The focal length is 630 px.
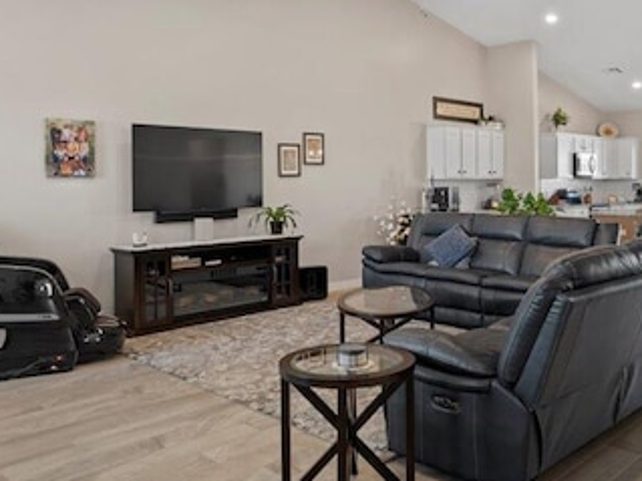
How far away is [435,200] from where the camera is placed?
26.9 ft

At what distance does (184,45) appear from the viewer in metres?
6.19

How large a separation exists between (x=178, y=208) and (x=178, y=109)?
0.96 metres

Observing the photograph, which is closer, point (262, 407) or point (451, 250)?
point (262, 407)

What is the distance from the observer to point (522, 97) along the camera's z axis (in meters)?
8.61

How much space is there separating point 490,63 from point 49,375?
707cm

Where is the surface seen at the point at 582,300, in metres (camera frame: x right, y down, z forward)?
(1.03, 0.23, 2.37)

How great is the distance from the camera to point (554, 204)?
28.8ft

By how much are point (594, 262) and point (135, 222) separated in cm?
453

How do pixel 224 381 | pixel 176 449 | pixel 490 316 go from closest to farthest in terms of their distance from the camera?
1. pixel 176 449
2. pixel 224 381
3. pixel 490 316

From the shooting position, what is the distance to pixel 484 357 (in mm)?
2674

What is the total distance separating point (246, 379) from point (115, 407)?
0.81 metres

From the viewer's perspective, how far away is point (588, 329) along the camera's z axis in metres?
2.49

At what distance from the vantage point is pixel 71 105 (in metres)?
5.60

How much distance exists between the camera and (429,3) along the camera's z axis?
7929mm

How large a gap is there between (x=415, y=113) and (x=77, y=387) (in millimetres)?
5316

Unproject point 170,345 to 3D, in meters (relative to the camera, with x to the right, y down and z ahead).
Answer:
(-1.20, 0.84, 5.37)

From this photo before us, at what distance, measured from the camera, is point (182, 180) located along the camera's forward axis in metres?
6.17

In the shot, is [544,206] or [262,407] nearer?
[262,407]

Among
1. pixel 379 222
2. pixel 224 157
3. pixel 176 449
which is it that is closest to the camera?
pixel 176 449

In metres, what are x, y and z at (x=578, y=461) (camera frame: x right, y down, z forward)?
(1.21, 1.03, 2.89)

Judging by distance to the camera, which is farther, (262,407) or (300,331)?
(300,331)

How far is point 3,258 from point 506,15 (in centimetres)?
628
